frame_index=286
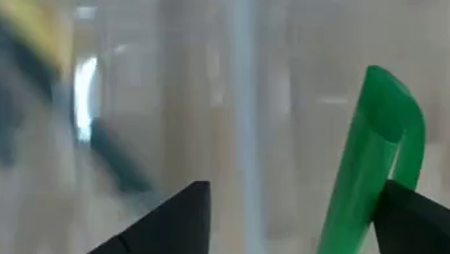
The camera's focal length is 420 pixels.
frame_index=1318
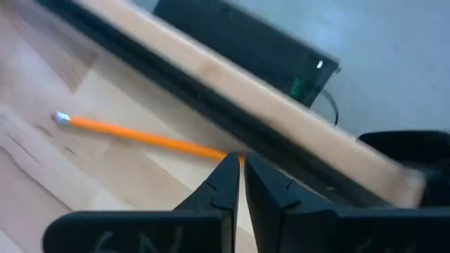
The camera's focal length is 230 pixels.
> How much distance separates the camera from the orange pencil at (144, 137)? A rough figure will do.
182 millimeters.
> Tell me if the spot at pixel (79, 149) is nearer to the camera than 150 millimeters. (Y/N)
N.
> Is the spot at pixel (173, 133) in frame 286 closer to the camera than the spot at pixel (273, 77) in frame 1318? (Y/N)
N.
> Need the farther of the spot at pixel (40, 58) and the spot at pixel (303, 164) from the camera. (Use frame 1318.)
The spot at pixel (40, 58).
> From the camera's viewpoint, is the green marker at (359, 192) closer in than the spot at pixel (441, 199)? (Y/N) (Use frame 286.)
Y.
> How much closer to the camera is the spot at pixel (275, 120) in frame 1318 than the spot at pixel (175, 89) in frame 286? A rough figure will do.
70 millimeters.
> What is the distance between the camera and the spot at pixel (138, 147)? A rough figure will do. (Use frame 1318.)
184 millimeters.
